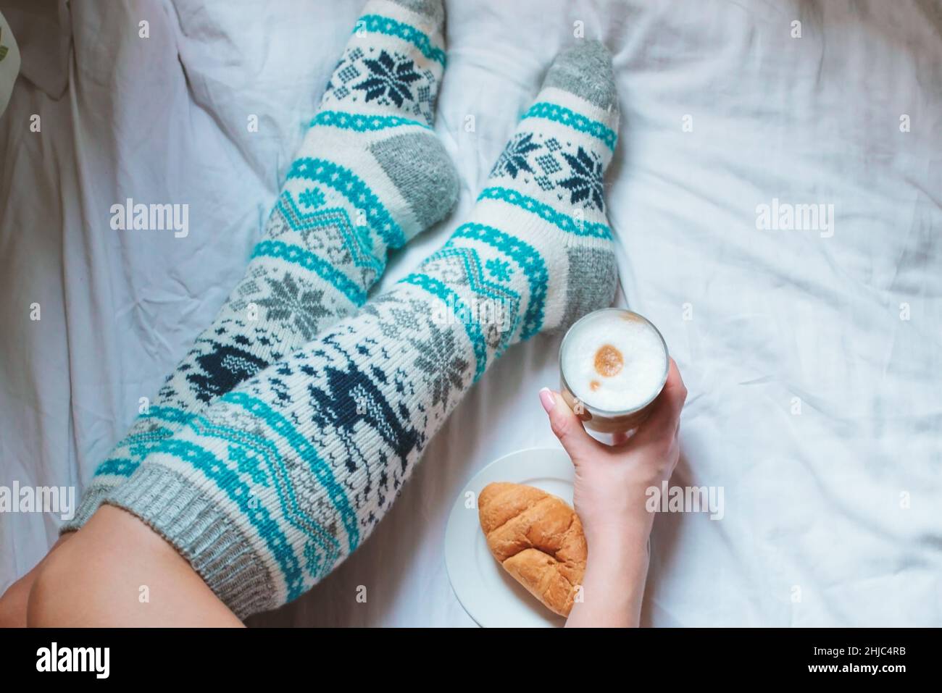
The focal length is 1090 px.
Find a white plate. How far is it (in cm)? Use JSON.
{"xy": [474, 552], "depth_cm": 88.7}
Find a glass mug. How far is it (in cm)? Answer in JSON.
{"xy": [596, 413], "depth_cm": 81.0}
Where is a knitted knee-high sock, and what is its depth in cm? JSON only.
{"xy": [393, 366], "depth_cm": 84.3}
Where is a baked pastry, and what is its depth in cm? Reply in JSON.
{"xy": [535, 541], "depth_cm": 85.3}
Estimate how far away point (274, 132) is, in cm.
99.0
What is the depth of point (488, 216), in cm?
94.8
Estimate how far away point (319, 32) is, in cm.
100.3
